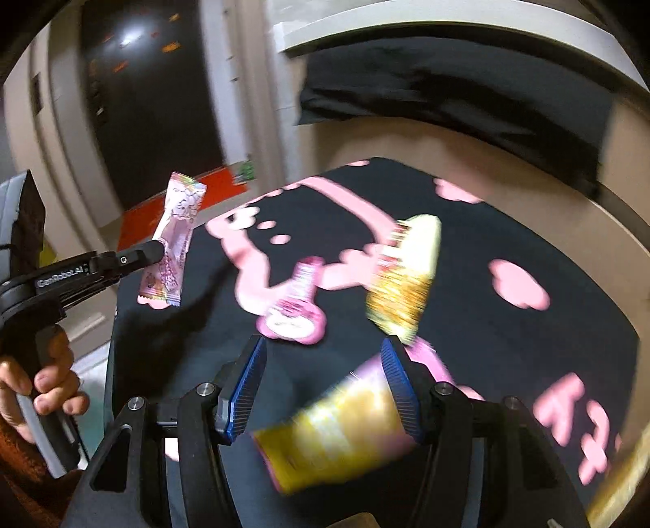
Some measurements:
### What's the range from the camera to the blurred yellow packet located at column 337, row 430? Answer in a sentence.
Its depth is about 12.7cm.

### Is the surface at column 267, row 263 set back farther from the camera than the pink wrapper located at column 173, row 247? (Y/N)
Y

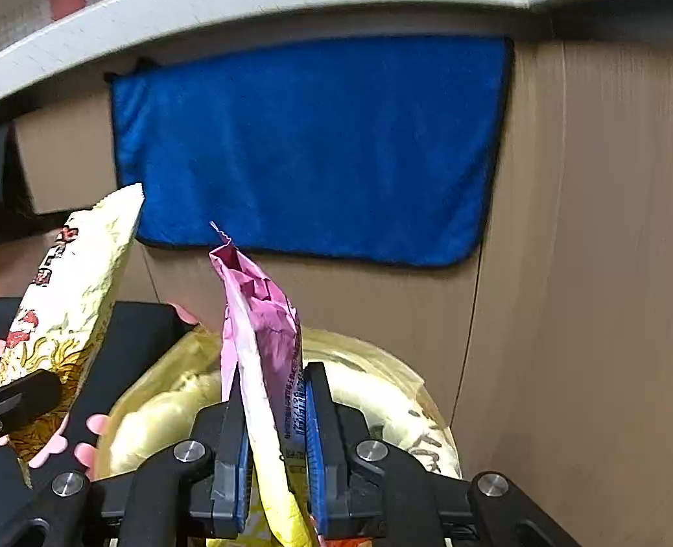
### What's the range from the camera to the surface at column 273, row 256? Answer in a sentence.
Its depth is about 40.4cm.

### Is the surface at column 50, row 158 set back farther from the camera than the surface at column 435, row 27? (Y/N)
Y

